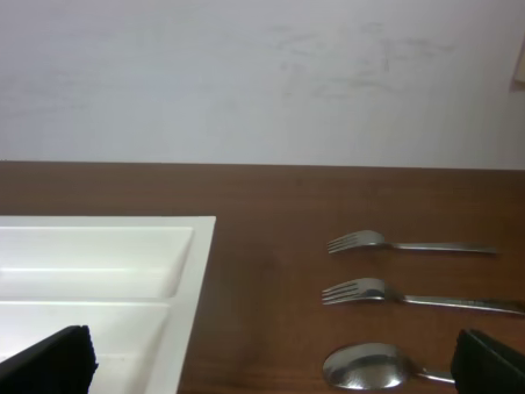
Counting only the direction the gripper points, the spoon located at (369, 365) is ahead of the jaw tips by 0.140 metres.
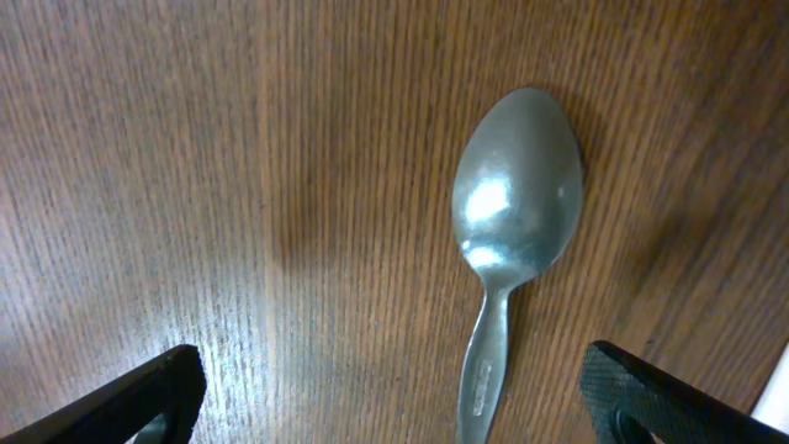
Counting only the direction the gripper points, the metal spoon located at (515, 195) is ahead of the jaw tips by 0.016 metres.
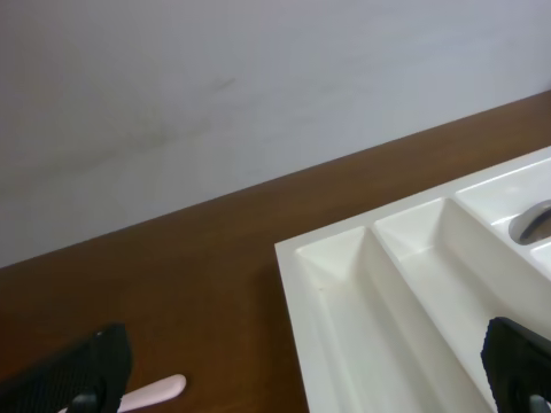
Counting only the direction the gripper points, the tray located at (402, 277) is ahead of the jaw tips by 0.173 metres.
